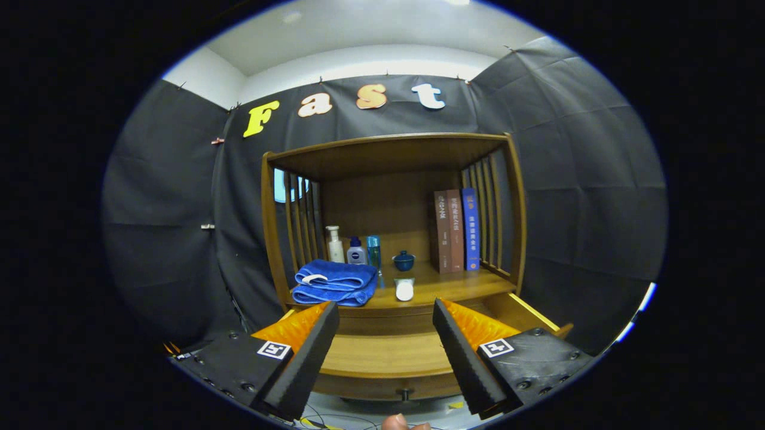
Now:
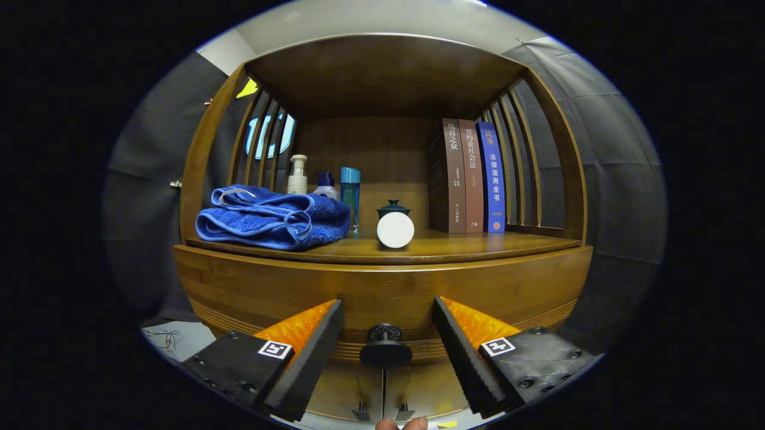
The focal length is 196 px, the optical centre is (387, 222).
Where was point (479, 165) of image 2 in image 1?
[461, 226]
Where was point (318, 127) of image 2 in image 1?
[338, 187]
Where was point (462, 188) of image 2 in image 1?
[448, 245]
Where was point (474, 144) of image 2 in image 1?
[457, 210]
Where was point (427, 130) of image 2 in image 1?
[425, 186]
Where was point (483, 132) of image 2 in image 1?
[465, 198]
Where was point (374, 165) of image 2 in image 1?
[385, 217]
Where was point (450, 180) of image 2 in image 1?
[440, 240]
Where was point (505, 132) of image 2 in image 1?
[483, 189]
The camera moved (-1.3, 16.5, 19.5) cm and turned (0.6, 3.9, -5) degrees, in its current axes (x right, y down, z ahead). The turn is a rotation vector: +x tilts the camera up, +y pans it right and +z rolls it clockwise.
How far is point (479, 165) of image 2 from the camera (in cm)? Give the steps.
Match in image 1: (461, 226)
Lens distortion: too large to triangulate
Depth ≈ 34.3 cm
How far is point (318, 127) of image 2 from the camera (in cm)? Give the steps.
Match in image 1: (338, 187)
Lens distortion: too large to triangulate
Depth ≈ 48.8 cm
